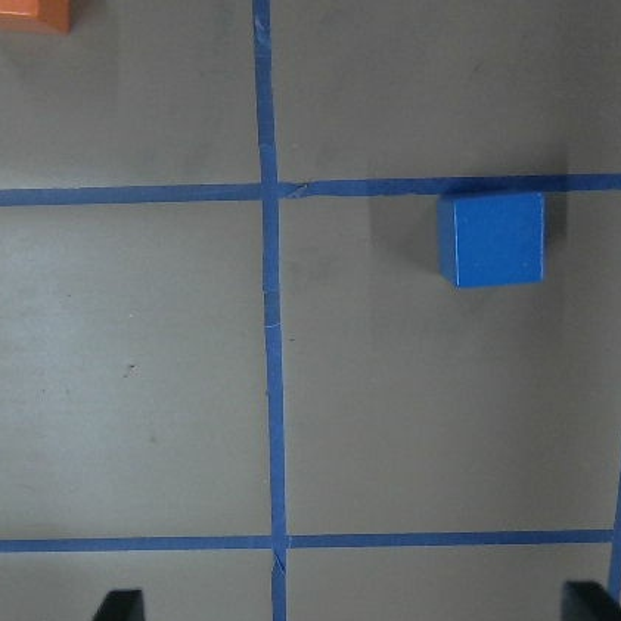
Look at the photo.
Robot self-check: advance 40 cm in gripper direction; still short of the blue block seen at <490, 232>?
Nope.
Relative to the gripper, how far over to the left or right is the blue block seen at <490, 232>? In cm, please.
9.2 cm to the right, more or less.
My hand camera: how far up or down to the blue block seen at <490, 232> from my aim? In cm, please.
10.3 cm up in the wrist view.
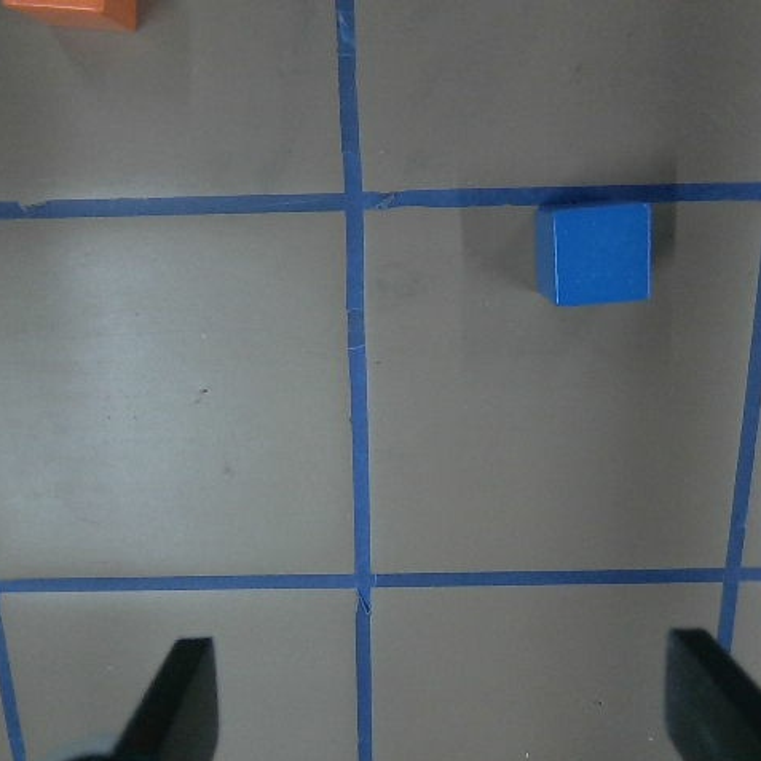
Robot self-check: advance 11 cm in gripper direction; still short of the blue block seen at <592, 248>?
Yep.
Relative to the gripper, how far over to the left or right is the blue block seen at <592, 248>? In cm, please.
9.3 cm to the right, more or less.
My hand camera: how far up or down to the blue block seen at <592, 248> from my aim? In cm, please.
10.4 cm up in the wrist view.
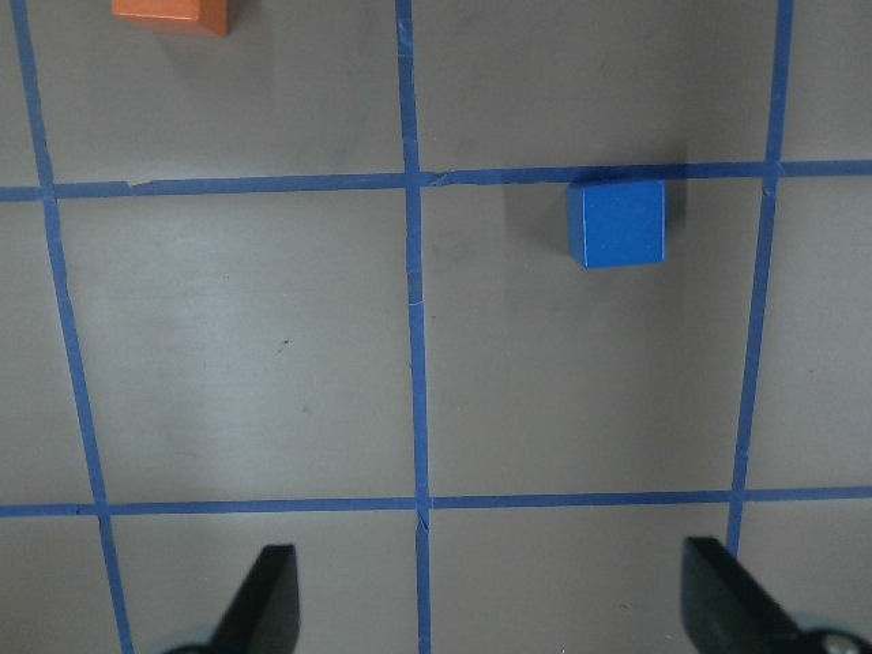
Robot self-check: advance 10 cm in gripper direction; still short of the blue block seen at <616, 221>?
Yep.
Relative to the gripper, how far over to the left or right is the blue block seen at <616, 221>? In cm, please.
9.2 cm to the right, more or less.
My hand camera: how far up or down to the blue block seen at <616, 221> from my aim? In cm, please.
9.9 cm up in the wrist view.
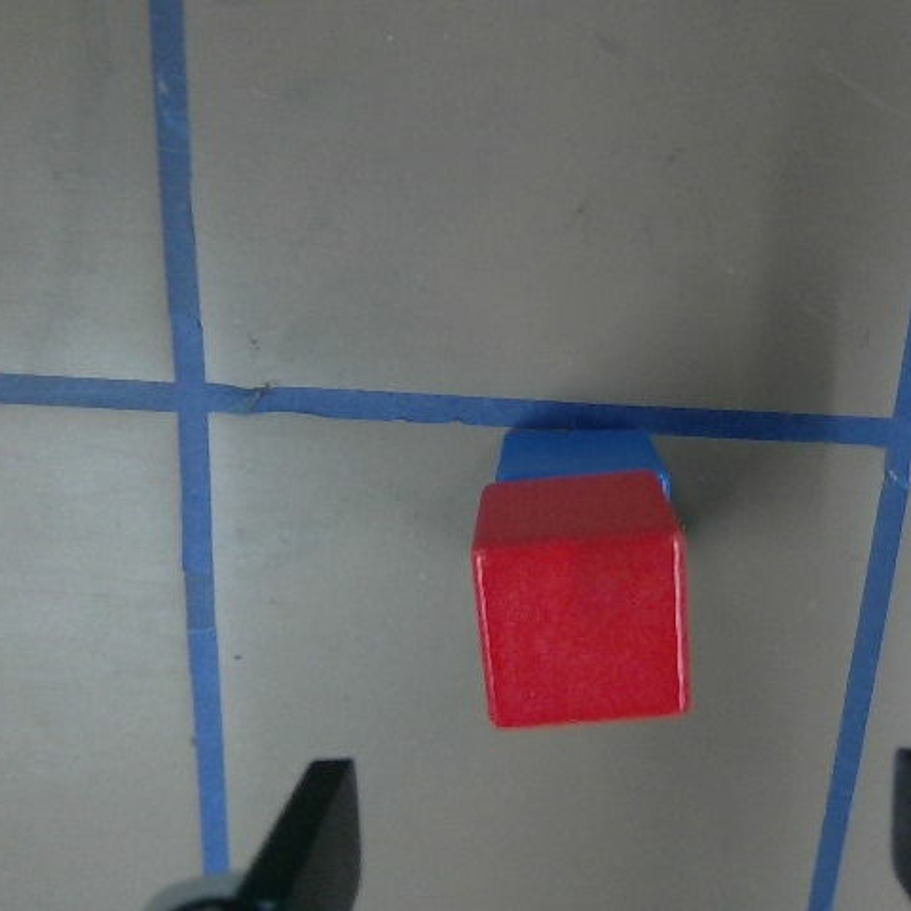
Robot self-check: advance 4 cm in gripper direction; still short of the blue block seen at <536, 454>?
Yep.
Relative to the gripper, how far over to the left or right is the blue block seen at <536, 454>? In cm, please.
1.8 cm to the left, more or less.
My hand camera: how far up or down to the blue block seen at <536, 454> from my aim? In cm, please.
4.8 cm up in the wrist view.
